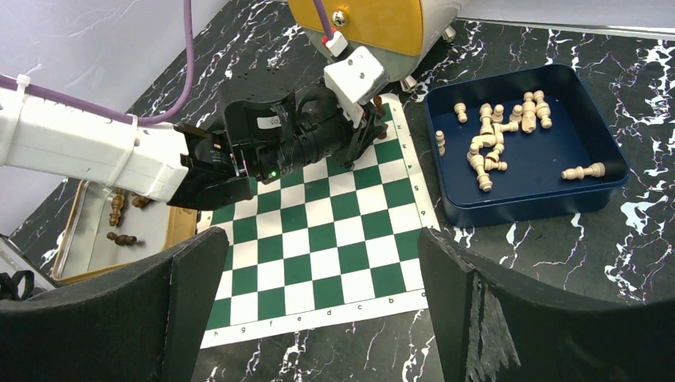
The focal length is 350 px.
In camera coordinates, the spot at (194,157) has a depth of 335 mm.
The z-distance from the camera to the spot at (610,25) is 513 mm.
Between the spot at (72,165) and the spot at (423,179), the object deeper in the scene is the spot at (423,179).
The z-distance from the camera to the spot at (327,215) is 471 mm.
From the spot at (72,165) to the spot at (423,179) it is 377 mm.
